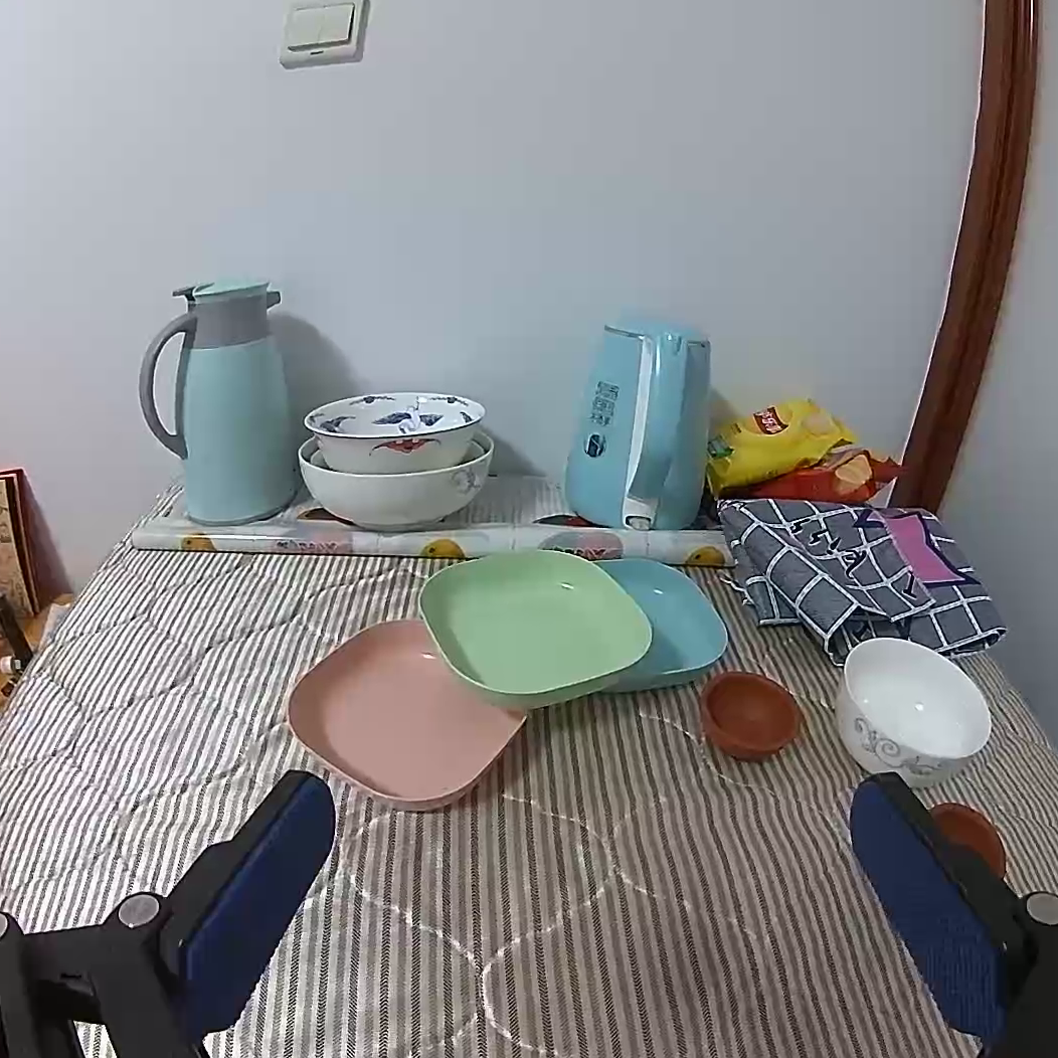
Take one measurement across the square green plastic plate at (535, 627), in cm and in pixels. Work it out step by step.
Physical size: about 14.2 cm
Opposite edges: (438, 653), (635, 599)
Apparent size = sqrt((635 - 438)^2 + (653 - 599)^2) = 204 px
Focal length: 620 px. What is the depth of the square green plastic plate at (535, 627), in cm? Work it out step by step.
Distance from the camera = focal length * physical size / apparent size = 620 * 14.2 / 204 = 43.2 cm
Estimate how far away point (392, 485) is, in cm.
50.7
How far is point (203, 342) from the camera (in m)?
0.46
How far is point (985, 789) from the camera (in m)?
0.40
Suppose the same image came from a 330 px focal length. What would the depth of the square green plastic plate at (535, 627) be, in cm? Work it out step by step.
Distance from the camera = focal length * physical size / apparent size = 330 * 14.2 / 204 = 23.0 cm
